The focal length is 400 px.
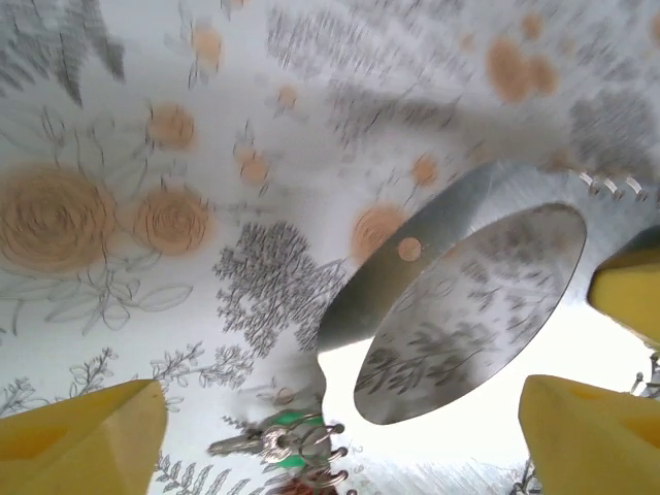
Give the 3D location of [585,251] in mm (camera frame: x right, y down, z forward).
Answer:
(100, 1, 159)

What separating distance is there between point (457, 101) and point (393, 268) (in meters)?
0.161

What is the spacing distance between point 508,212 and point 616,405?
0.088 meters

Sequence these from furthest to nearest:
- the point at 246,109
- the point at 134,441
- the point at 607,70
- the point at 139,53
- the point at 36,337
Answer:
1. the point at 607,70
2. the point at 246,109
3. the point at 139,53
4. the point at 36,337
5. the point at 134,441

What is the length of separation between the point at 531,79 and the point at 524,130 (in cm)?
4.5

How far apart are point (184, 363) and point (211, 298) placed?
0.092 ft

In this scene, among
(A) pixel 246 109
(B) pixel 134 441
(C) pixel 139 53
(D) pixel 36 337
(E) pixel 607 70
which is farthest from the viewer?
(E) pixel 607 70

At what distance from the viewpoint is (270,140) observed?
0.190m

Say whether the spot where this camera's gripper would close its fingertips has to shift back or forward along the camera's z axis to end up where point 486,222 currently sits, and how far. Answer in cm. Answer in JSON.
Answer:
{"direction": "forward", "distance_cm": 5.5}

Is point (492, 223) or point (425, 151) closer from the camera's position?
point (492, 223)

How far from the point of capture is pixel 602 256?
16.0 centimetres

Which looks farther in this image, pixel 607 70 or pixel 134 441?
pixel 607 70

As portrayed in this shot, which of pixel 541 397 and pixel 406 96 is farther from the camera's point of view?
pixel 406 96

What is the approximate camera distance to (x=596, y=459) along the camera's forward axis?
0.067 metres

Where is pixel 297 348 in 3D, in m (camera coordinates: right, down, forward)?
(-0.017, 0.046, 0.186)

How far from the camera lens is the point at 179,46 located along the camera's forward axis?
17.4cm

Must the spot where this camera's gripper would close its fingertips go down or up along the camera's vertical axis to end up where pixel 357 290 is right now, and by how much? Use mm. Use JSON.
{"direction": "up", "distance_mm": 19}

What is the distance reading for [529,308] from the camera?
0.272 m

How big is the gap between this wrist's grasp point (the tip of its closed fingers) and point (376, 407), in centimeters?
12.1

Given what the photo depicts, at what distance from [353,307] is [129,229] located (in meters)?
0.092

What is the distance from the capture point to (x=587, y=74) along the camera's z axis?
1.132ft

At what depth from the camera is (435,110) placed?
24.8 centimetres

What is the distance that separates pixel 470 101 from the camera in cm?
26.5

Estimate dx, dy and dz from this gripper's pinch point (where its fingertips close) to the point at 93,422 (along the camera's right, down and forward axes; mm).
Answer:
(-45, -3, -23)

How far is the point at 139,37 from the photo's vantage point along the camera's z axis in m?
0.166

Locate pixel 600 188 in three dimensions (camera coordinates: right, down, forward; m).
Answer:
(0.102, -0.023, 0.152)
